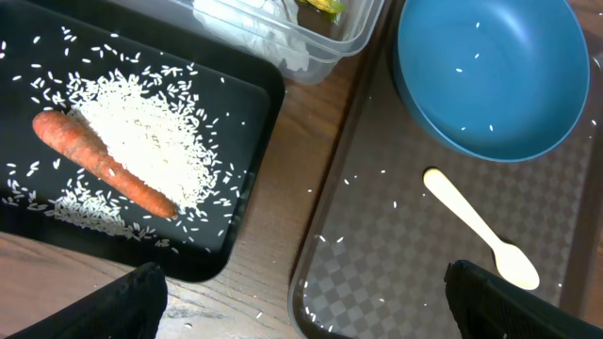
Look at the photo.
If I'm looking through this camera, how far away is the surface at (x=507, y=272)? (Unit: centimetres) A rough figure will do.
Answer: The camera is 31 cm from the surface at (x=507, y=272).
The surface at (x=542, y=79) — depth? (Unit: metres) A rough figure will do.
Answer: Roughly 0.32 m from the viewpoint.
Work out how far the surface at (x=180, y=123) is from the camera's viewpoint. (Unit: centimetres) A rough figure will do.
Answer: About 27 cm.
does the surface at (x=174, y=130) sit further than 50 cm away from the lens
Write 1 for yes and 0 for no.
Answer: 0
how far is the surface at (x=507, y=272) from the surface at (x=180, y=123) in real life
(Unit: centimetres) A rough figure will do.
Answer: About 35 cm, straight-line.
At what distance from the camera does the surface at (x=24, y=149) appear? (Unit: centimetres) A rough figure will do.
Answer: Close to 25 cm.
